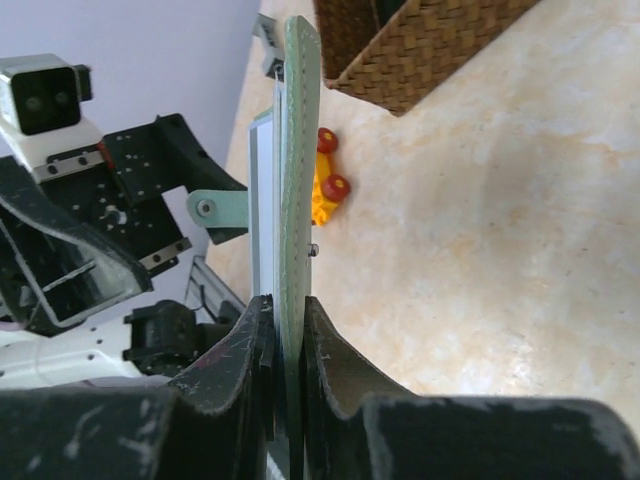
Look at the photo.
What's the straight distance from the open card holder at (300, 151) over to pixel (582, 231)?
8.4 inches
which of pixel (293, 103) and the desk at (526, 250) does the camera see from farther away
The desk at (526, 250)
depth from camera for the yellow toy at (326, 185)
17.0 inches
